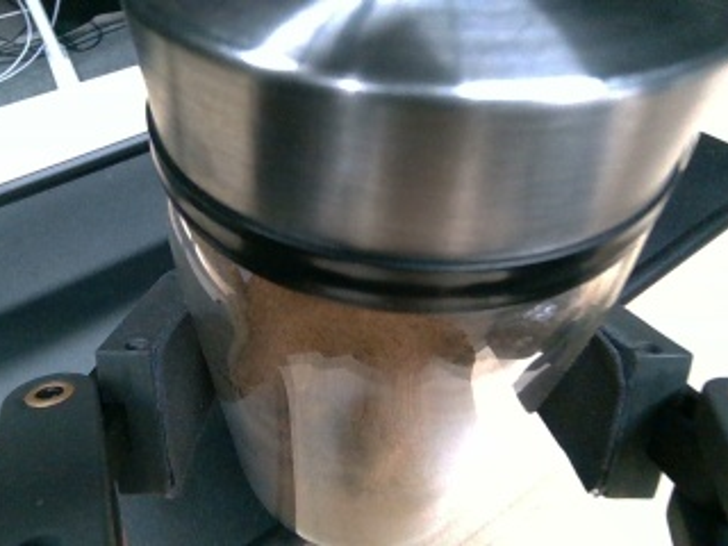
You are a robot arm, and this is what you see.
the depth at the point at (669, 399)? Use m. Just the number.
0.075
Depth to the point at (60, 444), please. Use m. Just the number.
0.053
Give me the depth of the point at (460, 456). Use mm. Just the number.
72
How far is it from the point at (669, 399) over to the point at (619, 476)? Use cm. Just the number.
1.4
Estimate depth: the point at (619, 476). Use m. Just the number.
0.077
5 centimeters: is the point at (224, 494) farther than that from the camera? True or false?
true
